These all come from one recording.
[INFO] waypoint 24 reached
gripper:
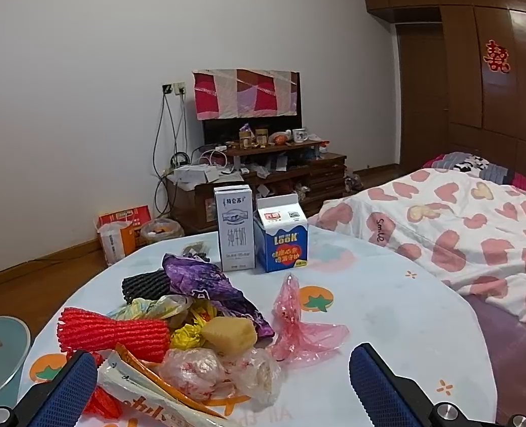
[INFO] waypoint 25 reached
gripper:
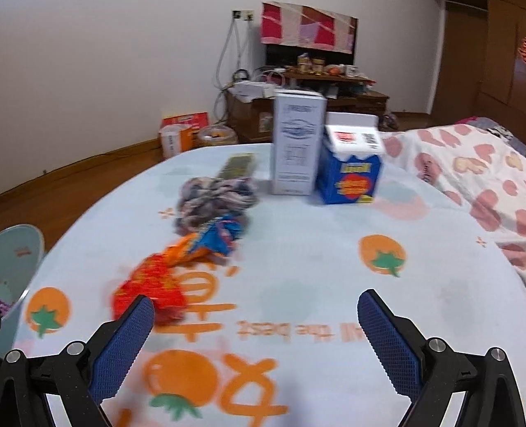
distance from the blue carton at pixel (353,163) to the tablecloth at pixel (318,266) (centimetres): 13.3
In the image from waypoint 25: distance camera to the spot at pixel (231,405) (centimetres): 13.7
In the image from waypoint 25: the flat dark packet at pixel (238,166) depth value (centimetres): 35.9
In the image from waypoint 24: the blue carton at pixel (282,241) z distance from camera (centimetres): 48.2
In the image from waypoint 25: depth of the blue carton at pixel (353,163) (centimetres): 28.8
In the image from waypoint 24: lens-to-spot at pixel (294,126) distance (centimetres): 262.9
